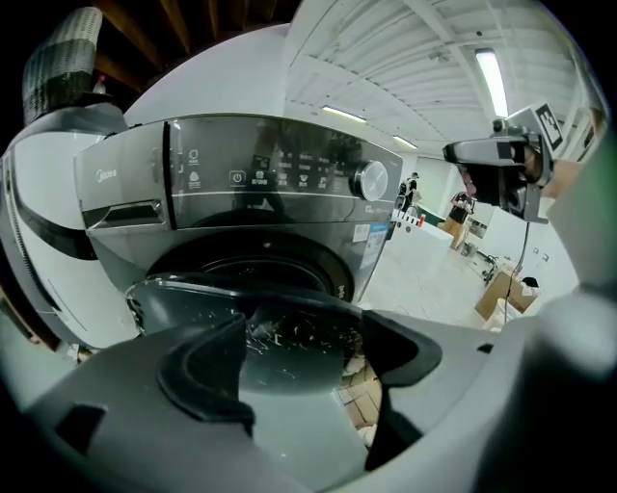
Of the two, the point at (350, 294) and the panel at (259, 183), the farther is the point at (350, 294).
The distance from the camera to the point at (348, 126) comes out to three thousand eight hundred forty millimetres.
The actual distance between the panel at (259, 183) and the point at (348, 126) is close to five thousand three hundred ninety-nine millimetres.
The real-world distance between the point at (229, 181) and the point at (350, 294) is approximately three hundred sixty-three millimetres.
